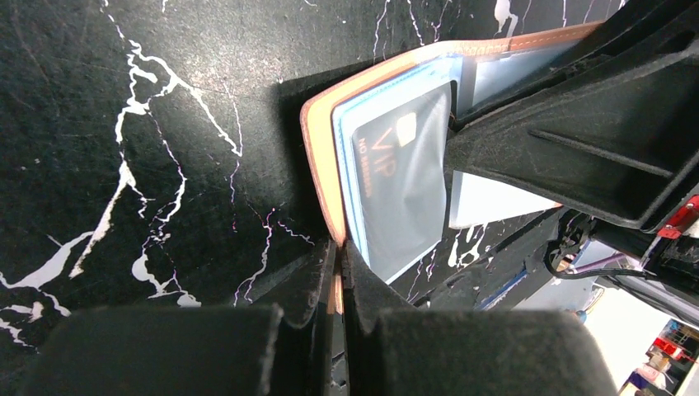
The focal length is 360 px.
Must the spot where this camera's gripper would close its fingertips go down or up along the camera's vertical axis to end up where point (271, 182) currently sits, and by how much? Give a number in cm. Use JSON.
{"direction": "up", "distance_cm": 2.4}

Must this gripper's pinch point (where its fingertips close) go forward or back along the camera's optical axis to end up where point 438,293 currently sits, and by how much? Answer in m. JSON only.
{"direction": "forward", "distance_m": 0.112}

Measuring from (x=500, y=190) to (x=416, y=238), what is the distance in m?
0.05

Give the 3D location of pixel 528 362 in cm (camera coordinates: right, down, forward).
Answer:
(1.6, 1.4, 3.0)

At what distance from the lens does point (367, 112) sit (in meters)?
0.12

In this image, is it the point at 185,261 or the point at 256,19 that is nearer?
the point at 256,19

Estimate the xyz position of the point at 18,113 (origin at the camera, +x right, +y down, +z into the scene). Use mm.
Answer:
(-71, -19, 77)

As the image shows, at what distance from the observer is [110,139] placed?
0.09m

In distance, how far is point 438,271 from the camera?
0.787ft

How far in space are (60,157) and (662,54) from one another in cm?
17.3

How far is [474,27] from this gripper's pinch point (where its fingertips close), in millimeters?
110

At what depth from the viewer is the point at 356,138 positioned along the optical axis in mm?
117

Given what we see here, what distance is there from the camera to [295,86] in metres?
0.11

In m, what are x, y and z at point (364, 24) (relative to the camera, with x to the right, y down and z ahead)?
(0.007, -0.059, 0.119)

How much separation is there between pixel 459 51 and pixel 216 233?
0.379 ft

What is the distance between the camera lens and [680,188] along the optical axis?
4.94 inches

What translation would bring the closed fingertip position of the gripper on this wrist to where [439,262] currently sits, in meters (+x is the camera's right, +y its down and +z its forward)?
(0.067, 0.023, 0.087)

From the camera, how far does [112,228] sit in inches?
3.95

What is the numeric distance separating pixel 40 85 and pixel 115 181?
27 millimetres

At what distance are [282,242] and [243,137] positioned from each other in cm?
4.8

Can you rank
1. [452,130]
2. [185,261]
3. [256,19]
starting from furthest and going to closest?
1. [452,130]
2. [185,261]
3. [256,19]

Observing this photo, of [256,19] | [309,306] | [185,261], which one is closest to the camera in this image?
[309,306]

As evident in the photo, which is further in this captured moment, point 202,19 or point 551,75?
point 551,75

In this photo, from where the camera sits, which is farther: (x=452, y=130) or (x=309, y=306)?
(x=452, y=130)

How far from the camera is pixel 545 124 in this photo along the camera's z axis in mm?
134

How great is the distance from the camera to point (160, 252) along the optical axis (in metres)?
0.11

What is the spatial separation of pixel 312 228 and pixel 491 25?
120mm
